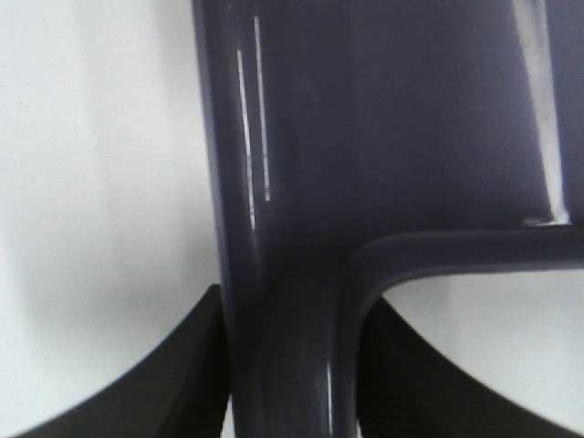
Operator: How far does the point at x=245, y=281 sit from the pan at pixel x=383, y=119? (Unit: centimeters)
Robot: 6 centimetres
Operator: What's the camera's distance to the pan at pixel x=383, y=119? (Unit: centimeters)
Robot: 13 centimetres
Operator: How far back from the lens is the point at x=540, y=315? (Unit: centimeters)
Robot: 14 centimetres
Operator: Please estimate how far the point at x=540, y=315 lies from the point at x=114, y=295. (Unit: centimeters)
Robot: 13 centimetres
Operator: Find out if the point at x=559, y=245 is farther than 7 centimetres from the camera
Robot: Yes
